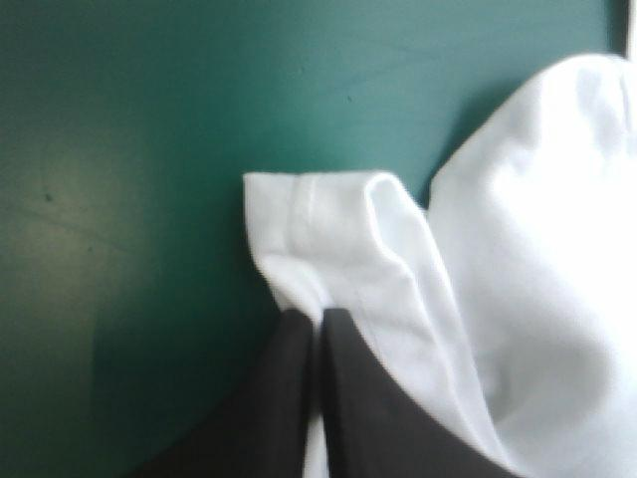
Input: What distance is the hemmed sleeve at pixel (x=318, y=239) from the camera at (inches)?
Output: 4.4 in
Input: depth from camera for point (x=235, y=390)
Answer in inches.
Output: 3.2 in
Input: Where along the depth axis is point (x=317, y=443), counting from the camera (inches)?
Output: 4.4 in
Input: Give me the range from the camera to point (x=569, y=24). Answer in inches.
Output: 4.5 in
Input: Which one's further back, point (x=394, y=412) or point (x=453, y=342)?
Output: Point (x=453, y=342)
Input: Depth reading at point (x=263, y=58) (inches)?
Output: 4.5 in
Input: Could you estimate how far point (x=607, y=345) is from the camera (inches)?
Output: 4.5 in
